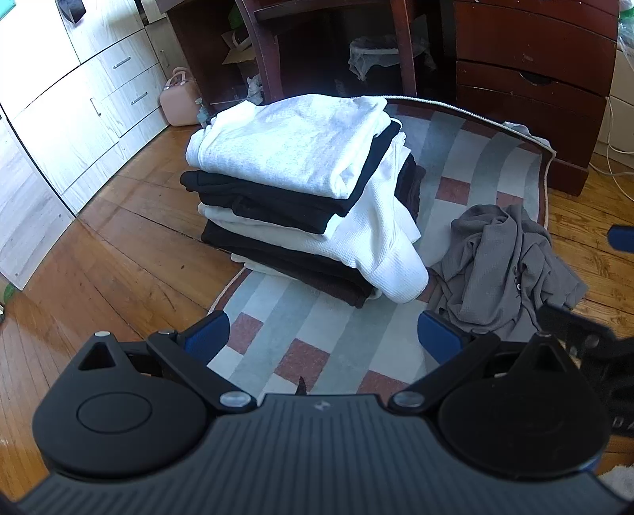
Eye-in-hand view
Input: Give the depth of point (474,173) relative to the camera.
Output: about 583 millimetres
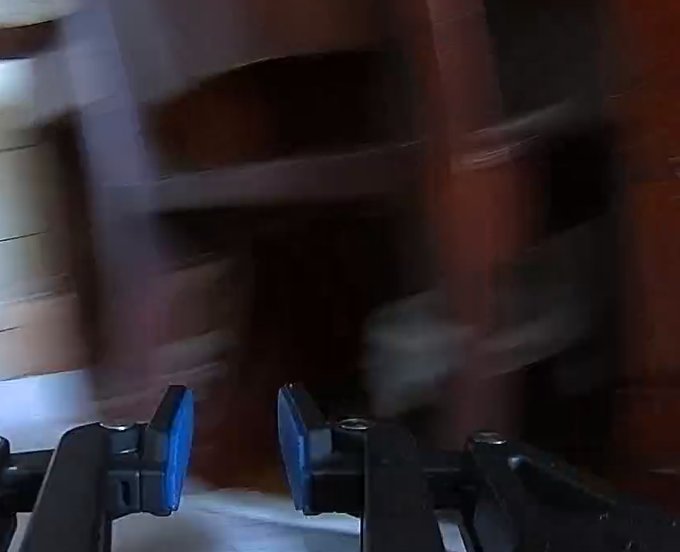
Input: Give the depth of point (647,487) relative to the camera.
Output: about 409 millimetres
